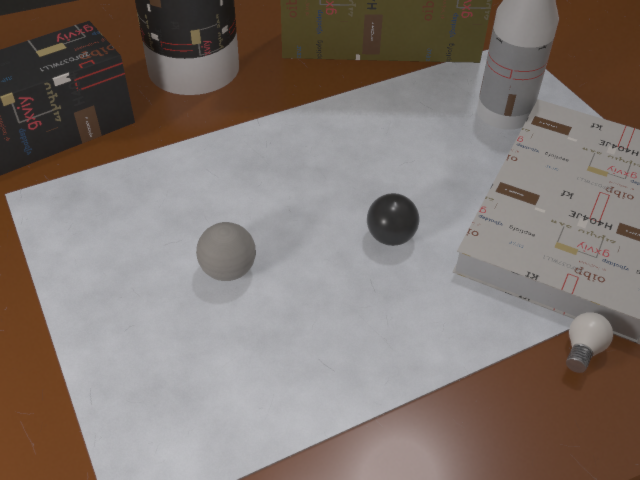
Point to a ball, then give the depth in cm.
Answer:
(393, 219), 56.2 cm

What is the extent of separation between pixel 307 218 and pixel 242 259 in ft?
0.29

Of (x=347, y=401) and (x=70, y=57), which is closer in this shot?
(x=347, y=401)

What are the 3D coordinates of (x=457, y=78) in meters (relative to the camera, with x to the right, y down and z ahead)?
(0.132, -0.155, 0.736)

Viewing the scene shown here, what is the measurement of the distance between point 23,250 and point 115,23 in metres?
0.32

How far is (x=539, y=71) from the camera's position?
646mm

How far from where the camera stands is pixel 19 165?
64.4 centimetres

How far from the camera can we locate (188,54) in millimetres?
685

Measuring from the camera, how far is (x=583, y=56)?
767 millimetres

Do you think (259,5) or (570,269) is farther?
(259,5)

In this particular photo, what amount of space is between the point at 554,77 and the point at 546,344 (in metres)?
0.32

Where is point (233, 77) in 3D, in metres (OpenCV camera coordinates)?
(-0.083, -0.155, 0.734)

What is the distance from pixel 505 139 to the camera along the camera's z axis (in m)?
0.68

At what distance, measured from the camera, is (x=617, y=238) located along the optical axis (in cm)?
56.5

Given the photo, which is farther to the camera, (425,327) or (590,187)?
(590,187)

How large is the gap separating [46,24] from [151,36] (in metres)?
0.18

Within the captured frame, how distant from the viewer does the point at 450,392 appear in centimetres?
50.7

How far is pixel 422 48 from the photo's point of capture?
2.435ft
